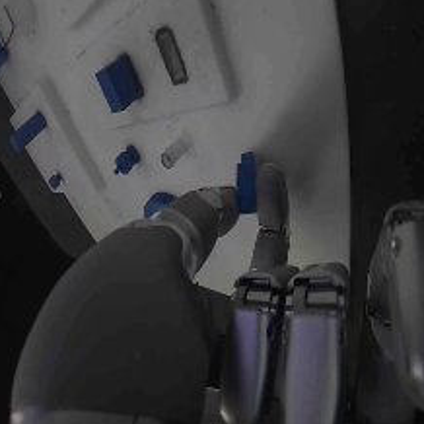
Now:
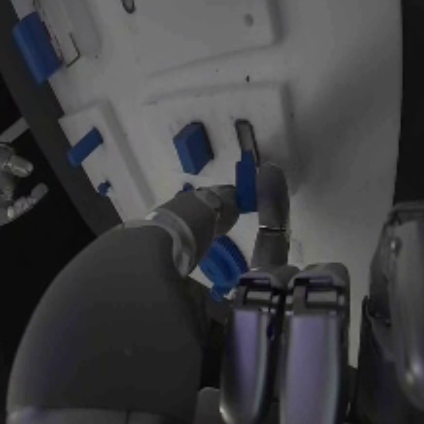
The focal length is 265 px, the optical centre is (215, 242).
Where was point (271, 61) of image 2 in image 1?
out of view
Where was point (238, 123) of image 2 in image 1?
[157, 34]
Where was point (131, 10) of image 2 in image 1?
out of view
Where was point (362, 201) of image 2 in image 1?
[307, 86]
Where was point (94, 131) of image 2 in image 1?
[37, 114]
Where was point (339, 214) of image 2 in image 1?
[285, 116]
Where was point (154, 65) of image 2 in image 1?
[78, 9]
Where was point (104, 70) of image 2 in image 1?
[41, 43]
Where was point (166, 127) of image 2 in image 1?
[96, 77]
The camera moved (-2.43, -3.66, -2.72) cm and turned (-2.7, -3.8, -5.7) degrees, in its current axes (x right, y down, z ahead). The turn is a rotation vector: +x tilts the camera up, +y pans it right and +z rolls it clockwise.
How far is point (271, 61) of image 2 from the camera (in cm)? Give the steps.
Same point in image 1: out of view, so can't triangulate
Estimated depth ≈ 11.2 cm
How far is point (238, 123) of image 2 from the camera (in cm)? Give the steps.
Same point in image 1: (157, 34)
Lens distortion: too large to triangulate
Estimated depth ≈ 13.6 cm
